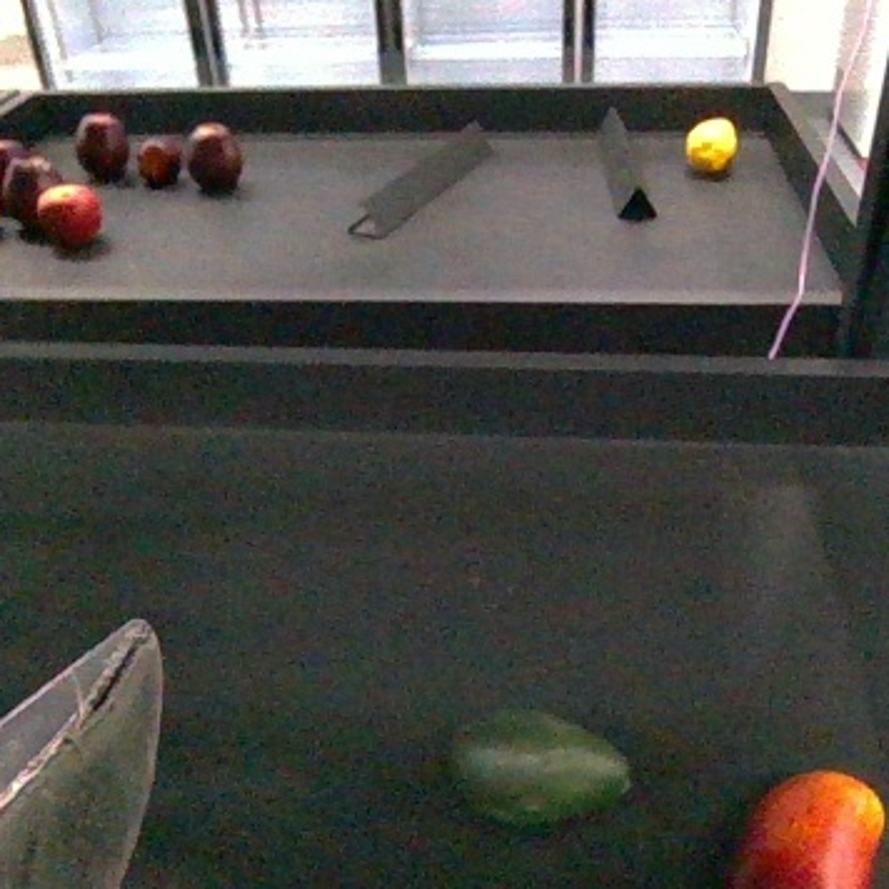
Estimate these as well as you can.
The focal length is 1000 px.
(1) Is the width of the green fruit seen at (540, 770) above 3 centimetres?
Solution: Yes
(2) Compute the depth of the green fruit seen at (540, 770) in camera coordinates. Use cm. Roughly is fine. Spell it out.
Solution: Fifty-two centimetres
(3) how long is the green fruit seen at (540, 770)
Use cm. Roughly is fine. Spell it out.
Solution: Nine centimetres
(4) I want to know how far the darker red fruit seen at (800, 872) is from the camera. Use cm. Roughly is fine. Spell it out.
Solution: Forty-six centimetres
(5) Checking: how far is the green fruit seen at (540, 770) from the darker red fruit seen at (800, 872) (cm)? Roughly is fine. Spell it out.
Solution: Thirteen centimetres
